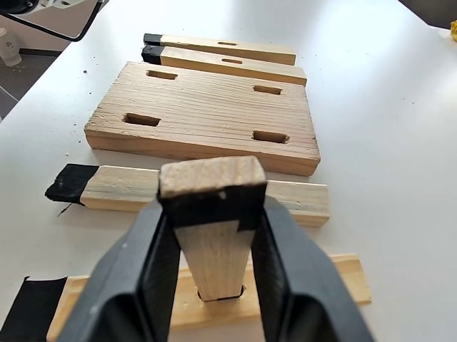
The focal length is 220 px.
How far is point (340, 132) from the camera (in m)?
0.27
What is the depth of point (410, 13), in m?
0.55
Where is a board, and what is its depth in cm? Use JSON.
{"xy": [161, 110], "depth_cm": 23.2}
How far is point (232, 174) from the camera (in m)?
0.07
